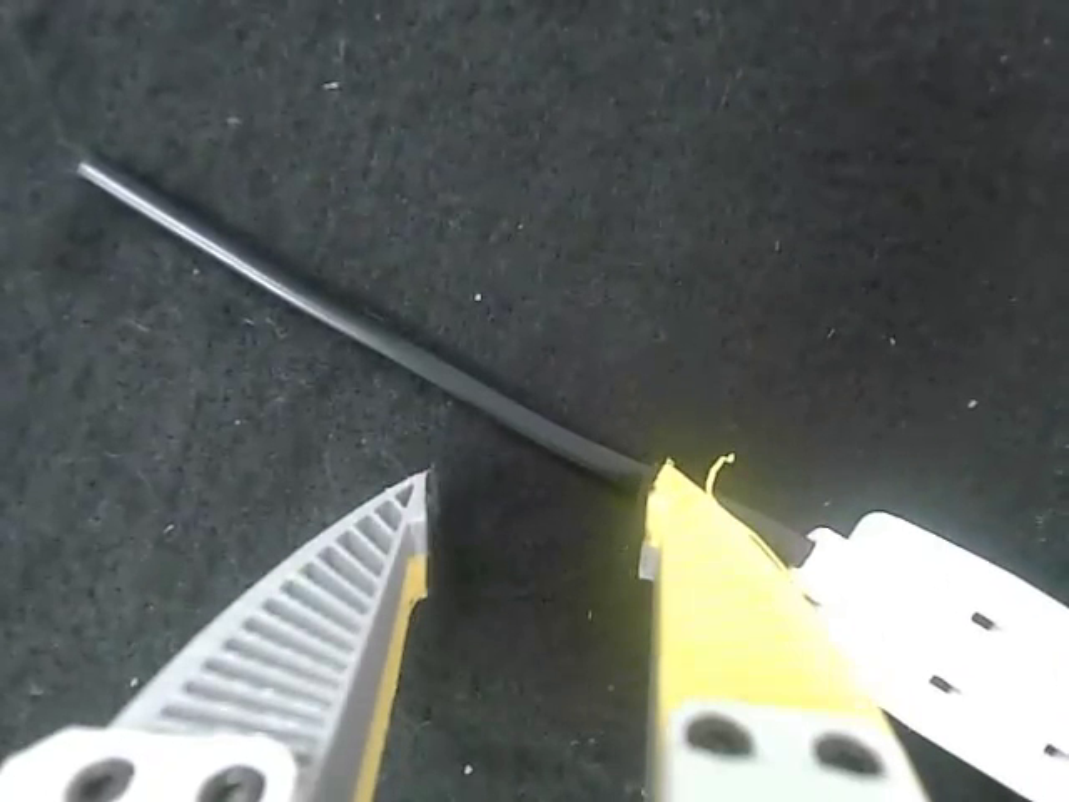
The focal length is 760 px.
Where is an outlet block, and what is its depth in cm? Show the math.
Location: (936, 619)
Opposite edges: (905, 723), (999, 569)
Span in the image = √((999 - 905)² + (723 - 569)²) = 180 px
True span ≈ 3.2 cm
Depth = focal length × true span / span in the image = 760 × 3.2 / 180 = 13.5 cm
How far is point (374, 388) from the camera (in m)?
0.134
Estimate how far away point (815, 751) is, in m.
0.072
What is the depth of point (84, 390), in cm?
13.2
